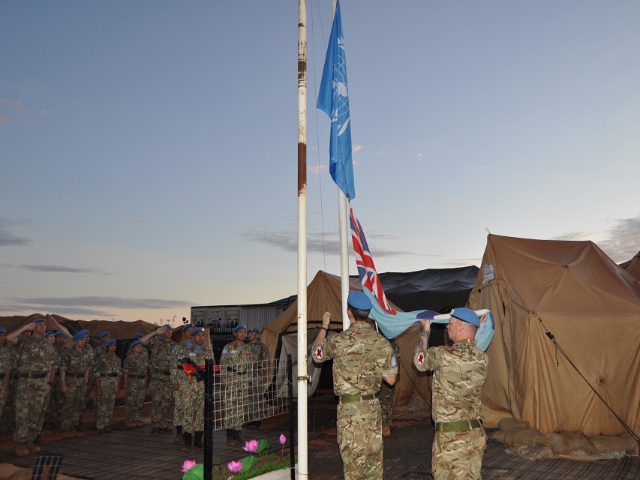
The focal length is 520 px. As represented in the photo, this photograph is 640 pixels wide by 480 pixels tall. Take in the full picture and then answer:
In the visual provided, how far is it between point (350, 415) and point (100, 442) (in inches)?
277

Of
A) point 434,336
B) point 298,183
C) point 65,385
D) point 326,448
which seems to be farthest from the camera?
point 434,336

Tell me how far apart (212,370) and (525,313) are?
6047 millimetres

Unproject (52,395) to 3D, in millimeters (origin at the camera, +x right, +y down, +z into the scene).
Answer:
(-5960, 3467, 11791)

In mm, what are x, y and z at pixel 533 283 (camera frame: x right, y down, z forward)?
(4015, 825, 9754)

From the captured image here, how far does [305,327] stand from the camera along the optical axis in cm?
523

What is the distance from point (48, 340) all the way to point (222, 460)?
4306mm

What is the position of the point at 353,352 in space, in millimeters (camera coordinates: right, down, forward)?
(325, 1078, 5029)

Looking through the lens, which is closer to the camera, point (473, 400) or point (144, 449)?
point (473, 400)

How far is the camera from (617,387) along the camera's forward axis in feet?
28.4

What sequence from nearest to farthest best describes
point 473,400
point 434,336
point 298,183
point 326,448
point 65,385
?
point 473,400, point 298,183, point 326,448, point 65,385, point 434,336

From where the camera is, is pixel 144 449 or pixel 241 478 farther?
pixel 144 449

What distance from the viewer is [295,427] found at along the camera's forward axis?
1075 centimetres

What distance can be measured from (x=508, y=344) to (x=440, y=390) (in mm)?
5685

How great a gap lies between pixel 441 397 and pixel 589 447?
4.88 metres

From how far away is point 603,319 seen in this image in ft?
28.8

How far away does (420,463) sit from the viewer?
24.9 ft

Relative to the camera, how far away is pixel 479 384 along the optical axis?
14.7 feet

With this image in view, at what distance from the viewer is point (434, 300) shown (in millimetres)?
14608

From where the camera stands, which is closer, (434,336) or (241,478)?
(241,478)

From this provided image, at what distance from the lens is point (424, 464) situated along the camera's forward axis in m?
7.49

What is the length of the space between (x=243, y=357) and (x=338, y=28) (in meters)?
5.95

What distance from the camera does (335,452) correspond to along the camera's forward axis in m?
8.48
